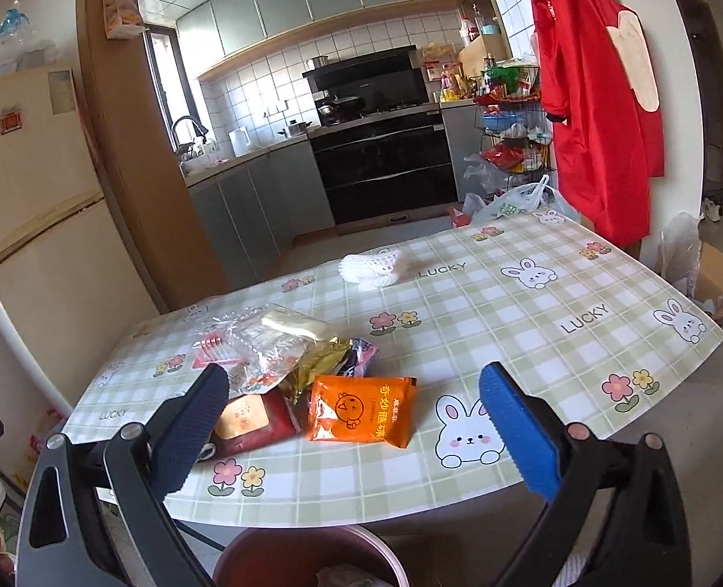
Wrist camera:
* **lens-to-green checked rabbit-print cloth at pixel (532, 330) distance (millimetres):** 380
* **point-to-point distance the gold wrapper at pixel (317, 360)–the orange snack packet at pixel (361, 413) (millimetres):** 91
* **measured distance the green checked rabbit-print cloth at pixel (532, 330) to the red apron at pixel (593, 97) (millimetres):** 613
